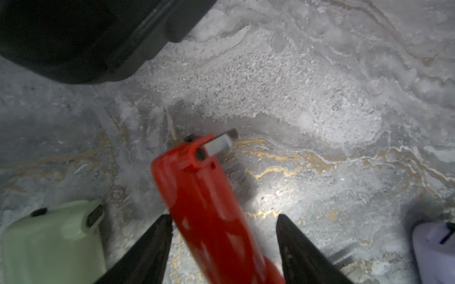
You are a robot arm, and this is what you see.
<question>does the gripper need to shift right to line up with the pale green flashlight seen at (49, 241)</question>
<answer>Nope.</answer>
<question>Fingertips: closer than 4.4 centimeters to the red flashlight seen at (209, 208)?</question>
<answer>Yep.</answer>
